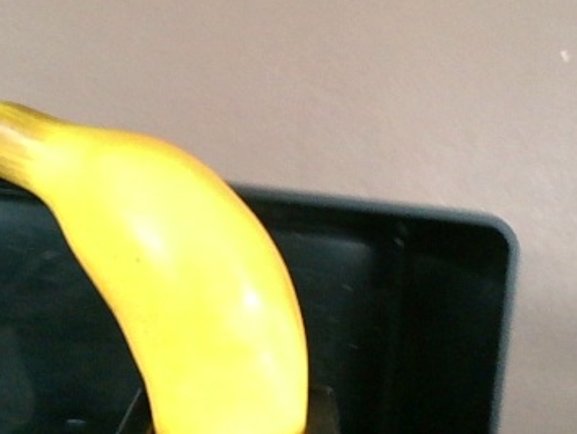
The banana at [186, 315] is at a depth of one hundred twenty-nine millimetres.
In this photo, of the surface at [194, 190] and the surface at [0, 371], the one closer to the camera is the surface at [194, 190].
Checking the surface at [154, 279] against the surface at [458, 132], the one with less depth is the surface at [154, 279].
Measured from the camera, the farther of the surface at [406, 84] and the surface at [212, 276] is the surface at [406, 84].
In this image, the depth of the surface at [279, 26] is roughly three hundred thirteen millimetres.
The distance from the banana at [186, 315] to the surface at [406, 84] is two hundred twenty-six millimetres.
